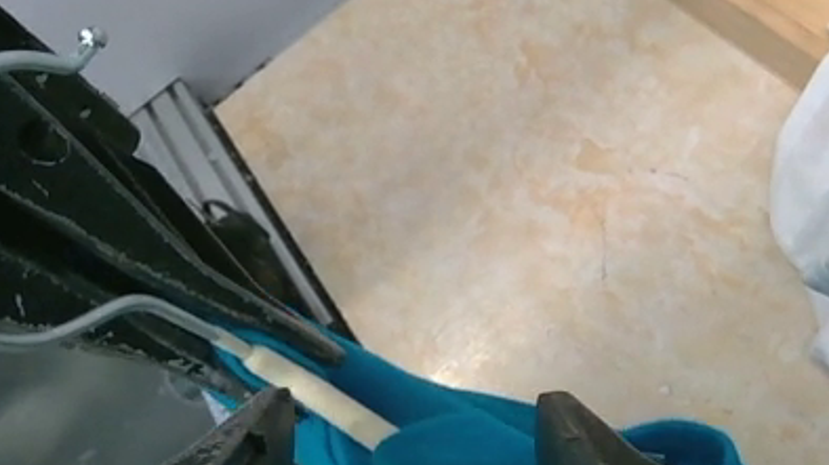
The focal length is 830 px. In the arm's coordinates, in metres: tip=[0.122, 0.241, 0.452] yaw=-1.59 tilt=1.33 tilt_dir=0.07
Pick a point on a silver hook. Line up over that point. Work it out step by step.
Silver hook: pixel (261, 362)
Spot straight below the gripper: (445, 418)
Offset right in the image ~ -0.039 m
Offset up in the image ~ 0.014 m
Image right, in the arm's axes = (cos(yaw), sin(yaw)) = (cos(-1.59), sin(-1.59)) = (-0.019, -1.000)
Image up, in the arm's axes = (-sin(yaw), cos(yaw)) = (1.000, -0.019)
Move = offset right * image right + offset up * image up = -0.039 * (-0.019, -1.000) + 0.014 * (1.000, -0.019) = (0.015, 0.039) m
New position = tip + move = (0.122, 0.241) + (0.015, 0.039) = (0.137, 0.280) m
Length of the move = sqrt(0.015**2 + 0.039**2) = 0.042 m
Lined up already (within 0.02 m)? 0.042 >= 0.02, so no
